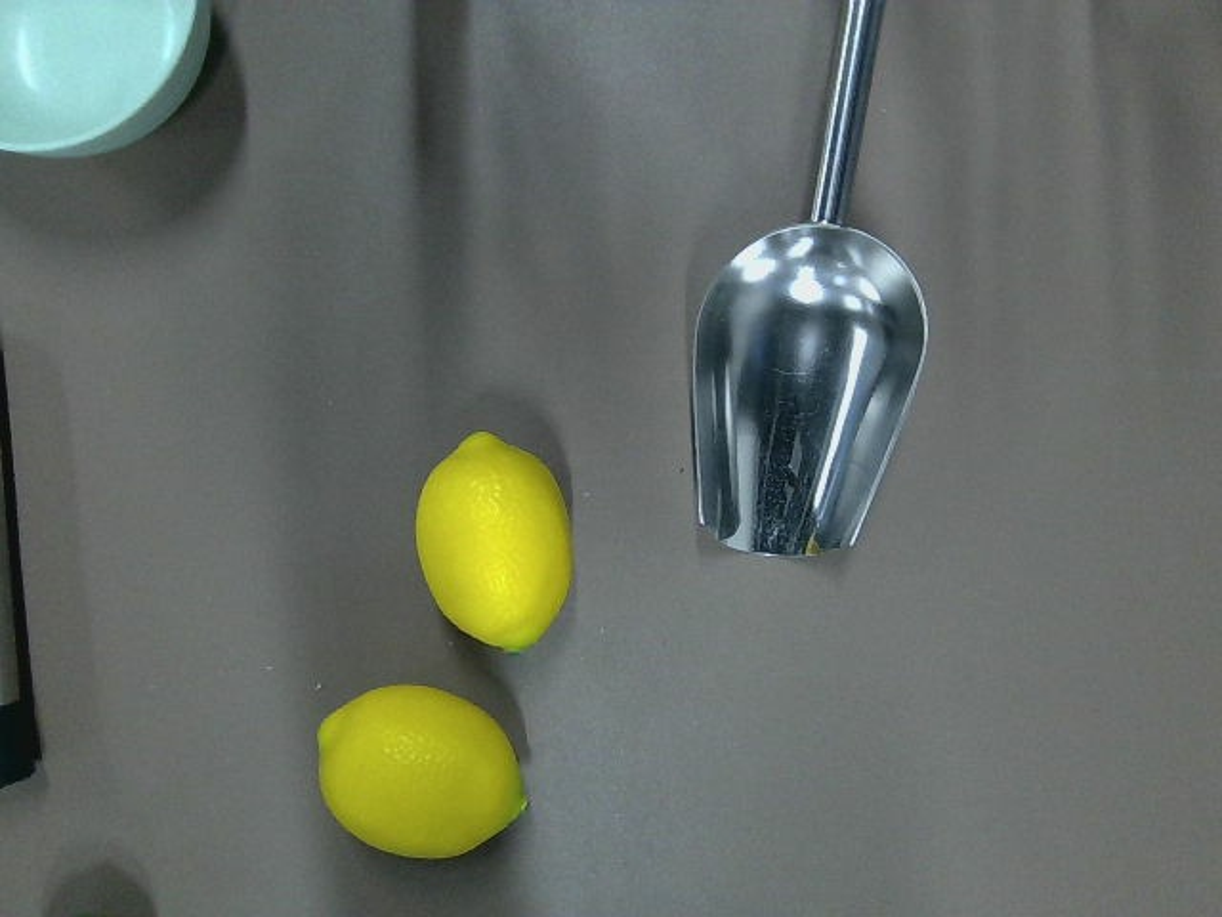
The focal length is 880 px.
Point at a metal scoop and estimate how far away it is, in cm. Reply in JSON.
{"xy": [812, 319], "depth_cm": 37.3}
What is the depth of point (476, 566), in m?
0.352
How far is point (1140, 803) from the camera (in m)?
0.417
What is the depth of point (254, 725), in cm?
41.2
